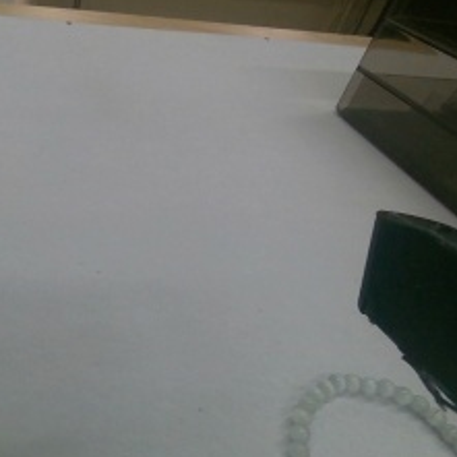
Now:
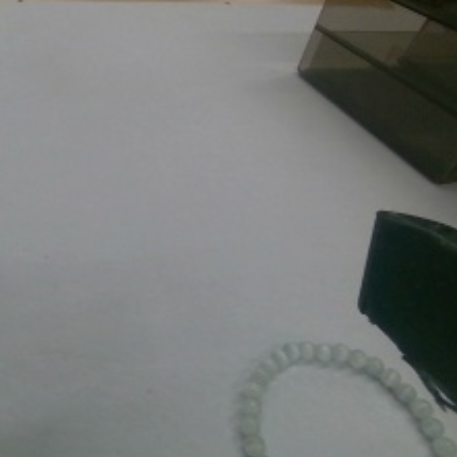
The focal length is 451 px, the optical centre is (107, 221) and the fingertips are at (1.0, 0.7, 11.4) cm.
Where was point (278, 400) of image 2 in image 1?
[324, 429]
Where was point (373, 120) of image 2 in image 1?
[411, 163]
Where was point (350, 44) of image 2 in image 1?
[392, 87]
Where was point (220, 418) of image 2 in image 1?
[269, 442]
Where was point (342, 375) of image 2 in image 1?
[387, 410]
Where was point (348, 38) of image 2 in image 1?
[390, 81]
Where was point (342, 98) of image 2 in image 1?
[381, 139]
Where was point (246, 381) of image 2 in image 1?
[294, 408]
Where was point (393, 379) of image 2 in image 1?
[439, 419]
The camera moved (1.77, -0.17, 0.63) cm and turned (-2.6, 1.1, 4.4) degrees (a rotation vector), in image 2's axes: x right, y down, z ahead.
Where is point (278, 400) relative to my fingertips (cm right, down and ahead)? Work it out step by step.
In image 1: (324, 429)
Lens distortion: small
Corrected for the turn = (324, 429) rotated by (2.6, -1.1, -4.4) degrees = (324, 387)
Parallax in x = 324 - 278 = 46 px
Pixels from centre = 324 - 107 = 217 px
Depth = (focal length * move right - pixels from centre * move ahead) / parallax = (451 * 1.77 - 217 * 0.63) / 46 = (798.27 - 136.71) / 46 = 661.56 / 46 = 14.4 cm
Right of the camera = (x - centre x) * depth / focal length = (278 - 107) * 14.4 / 451 = 5.5 cm
Down from the camera = (y - centre y) * depth / focal length = (400 - 221) * 14.4 / 451 = 5.7 cm
From the fingertips = (right, down, depth) - fingertips = (5.5, 5.7, 14.4) - (1.0, 0.7, 11.4) = (4.5, 5.0, 3.0) cm
Between the fingers? no
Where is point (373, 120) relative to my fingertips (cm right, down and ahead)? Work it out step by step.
In image 1: (411, 163)
Lens distortion: small
Corrected for the turn = (411, 163) rotated by (2.6, -1.1, -4.4) degrees = (395, 120)
Parallax in x = 395 - 373 = 22 px
Pixels from centre = 395 - 107 = 288 px
Depth = (focal length * move right - pixels from centre * move ahead) / parallax = (451 * 1.77 - 288 * 0.63) / 22 = (798.27 - 181.44) / 22 = 616.83 / 22 = 28.0 cm
Right of the camera ≈ 16.7 cm
Down from the camera ≈ -6.3 cm
From the fingertips = (right, down, depth) - fingertips = (16.7, -6.3, 28.0) - (1.0, 0.7, 11.4) = (15.7, -7.0, 16.6) cm
Between the fingers? no
